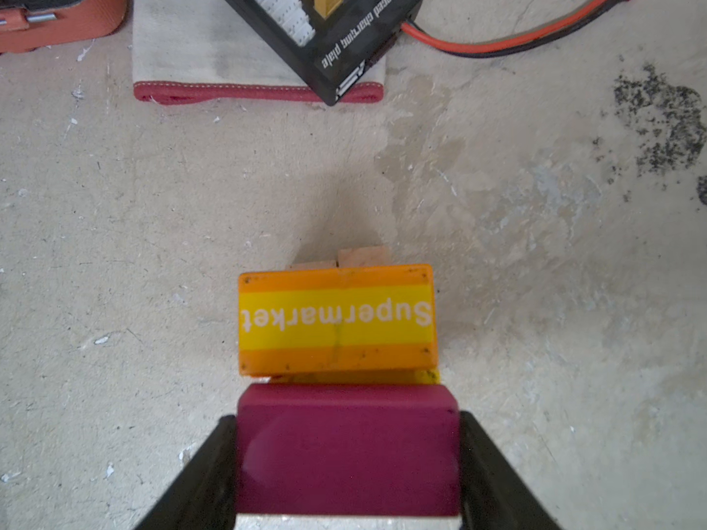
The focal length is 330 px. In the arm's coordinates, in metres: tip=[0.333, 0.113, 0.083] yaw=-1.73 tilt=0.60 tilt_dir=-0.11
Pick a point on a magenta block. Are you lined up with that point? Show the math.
Magenta block: pixel (349, 443)
Spot straight below the gripper: (336, 436)
Gap right in the image ≈ 0.004 m
Gap up in the image ≈ 0.006 m (as if seen from straight overhead; perspective puts the point's pixel below the landing spot)
Image right, in the arm's axes = (cos(yaw), sin(yaw)) = (cos(-1.73), sin(-1.73)) = (-0.159, -0.987)
Image up, in the arm's axes = (-sin(yaw), cos(yaw)) = (0.987, -0.159)
Move = gap right × image right + gap up × image up = 0.004 × (-0.159, -0.987) + 0.006 × (0.987, -0.159) = (0.005, -0.005) m
Goal = tip + move = (0.333, 0.113) + (0.005, -0.005) = (0.338, 0.108) m
Distance to move = √(0.005² + (-0.005)²) = 0.007 m
Lined up (within 0.02 m)? 0.007 < 0.02, so yes
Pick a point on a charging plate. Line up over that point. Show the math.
Charging plate: pixel (329, 23)
Spot straight below the gripper: (336, 436)
Gap right in the image ≈ -0.004 m
Gap up in the image ≈ 0.157 m
Image right, in the arm's axes = (cos(yaw), sin(yaw)) = (cos(-1.73), sin(-1.73)) = (-0.159, -0.987)
Image up, in the arm's axes = (-sin(yaw), cos(yaw)) = (0.987, -0.159)
Move = gap right × image right + gap up × image up = -0.004 × (-0.159, -0.987) + 0.157 × (0.987, -0.159) = (0.156, -0.021) m
Goal = tip + move = (0.333, 0.113) + (0.156, -0.021) = (0.489, 0.092) m
Distance to move = √(0.156² + (-0.021)²) = 0.157 m
Lined up before the move (within 0.02 m)? 0.157 ≥ 0.02, so no
